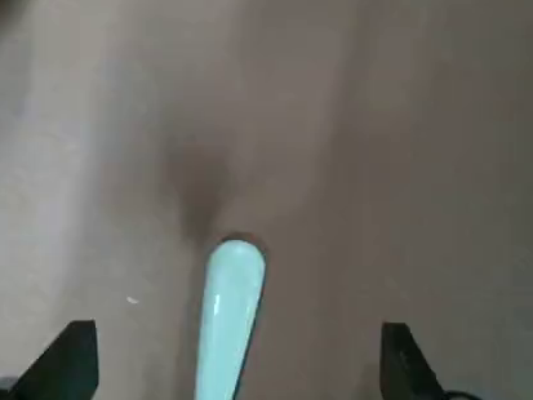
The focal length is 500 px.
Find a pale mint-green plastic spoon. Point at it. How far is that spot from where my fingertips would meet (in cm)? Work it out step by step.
Where the fingertips would meet: at (241, 332), depth: about 15.6 cm
Pale mint-green plastic spoon: at (235, 272), depth: about 20.2 cm
Ahead = object depth - fingertip depth = 20.2 - 15.6 = 4.6 cm
Right of the fingertips: about -0.5 cm
Down from the fingertips: about -0.9 cm
Straight-line distance = sqrt(ahead^2 + right^2 + down^2) = sqrt(4.6^2 + (-0.5)^2 + (-0.9)^2) = 4.7 cm
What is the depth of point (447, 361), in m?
0.212
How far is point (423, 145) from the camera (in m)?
0.197
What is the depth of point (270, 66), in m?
0.192
